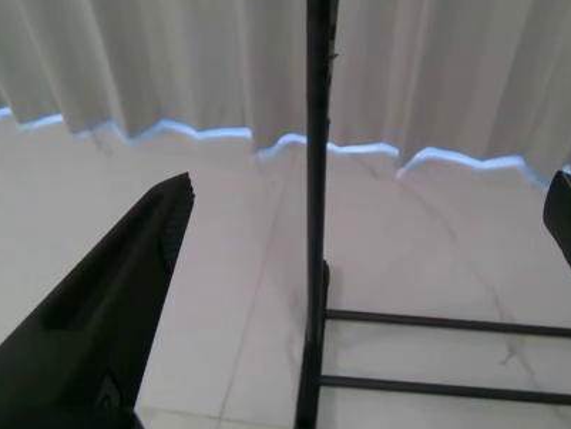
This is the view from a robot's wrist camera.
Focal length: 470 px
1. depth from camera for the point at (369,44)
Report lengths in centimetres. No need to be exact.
Estimated at 114 centimetres.
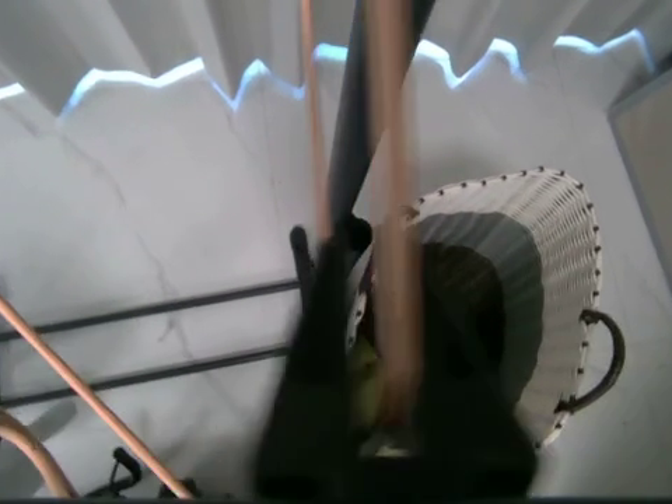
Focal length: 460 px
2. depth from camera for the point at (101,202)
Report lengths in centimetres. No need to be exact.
Estimated at 106 centimetres.
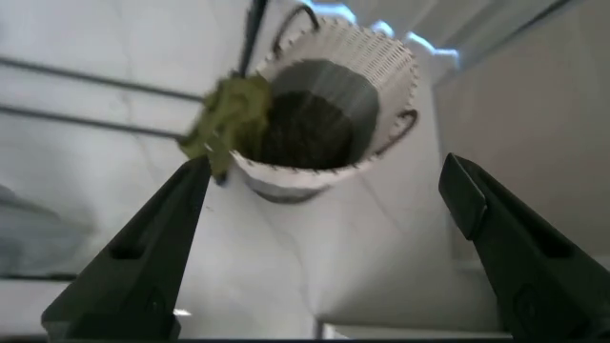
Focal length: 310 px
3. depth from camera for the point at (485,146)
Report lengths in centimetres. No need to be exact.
Estimated at 114 centimetres.
